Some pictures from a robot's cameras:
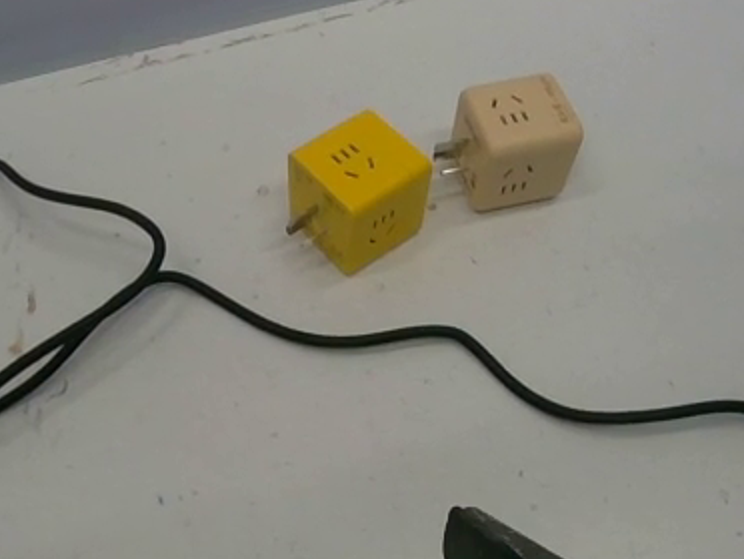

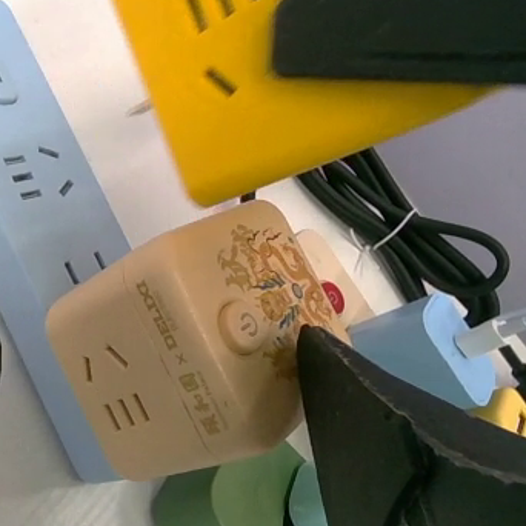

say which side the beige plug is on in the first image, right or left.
right
